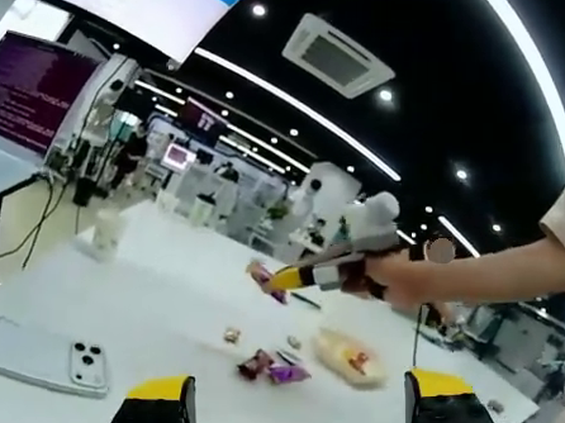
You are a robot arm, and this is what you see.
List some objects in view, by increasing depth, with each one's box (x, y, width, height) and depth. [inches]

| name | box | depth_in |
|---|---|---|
| small wrapped candy | [246, 260, 42, 45] | 15.1 |
| small wrapped candy | [269, 365, 41, 19] | 16.2 |
| small wrapped candy | [237, 350, 37, 31] | 16.2 |
| white cup | [92, 209, 35, 53] | 16.2 |
| ceiling air conditioner | [282, 14, 112, 85] | 76.9 |
| large display screen | [176, 98, 51, 48] | 99.6 |
| large display screen | [161, 143, 35, 29] | 105.5 |

